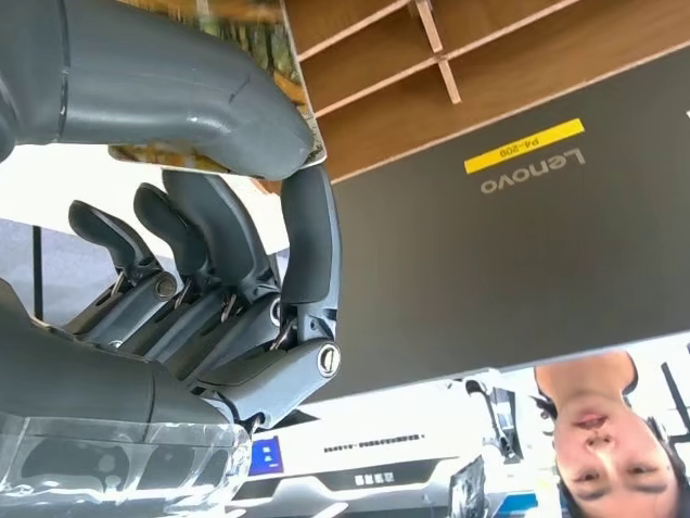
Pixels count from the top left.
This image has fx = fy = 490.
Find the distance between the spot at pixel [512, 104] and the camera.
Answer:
Somewhere near 19.2cm.
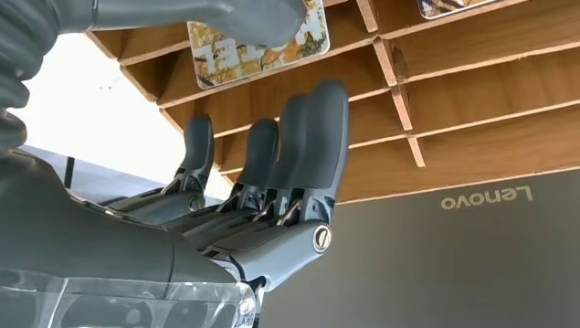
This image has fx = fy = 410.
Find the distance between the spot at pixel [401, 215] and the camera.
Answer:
Somewhere near 27.5cm.
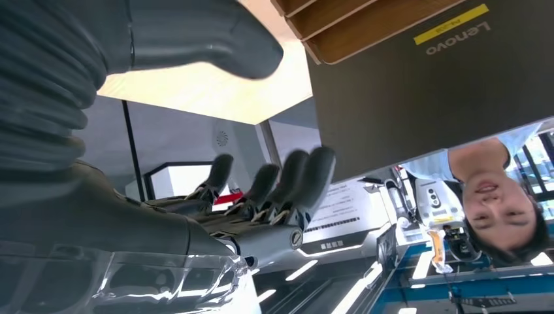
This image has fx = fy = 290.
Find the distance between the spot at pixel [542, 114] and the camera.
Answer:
Somewhere near 23.7cm.
